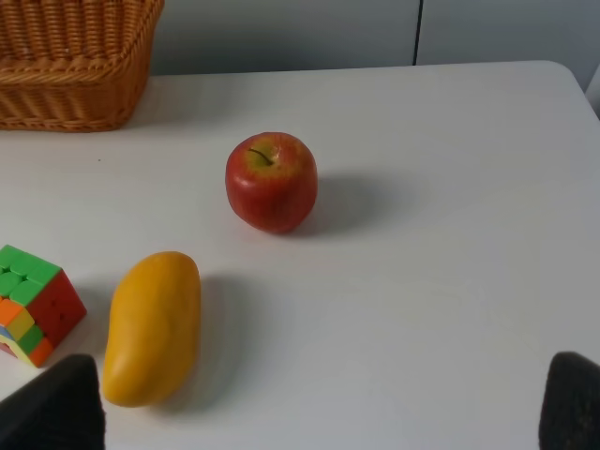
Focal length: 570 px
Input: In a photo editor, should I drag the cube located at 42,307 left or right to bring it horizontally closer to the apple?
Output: Right
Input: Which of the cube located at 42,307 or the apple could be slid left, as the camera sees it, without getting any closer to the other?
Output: The cube
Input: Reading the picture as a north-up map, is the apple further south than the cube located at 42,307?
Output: No
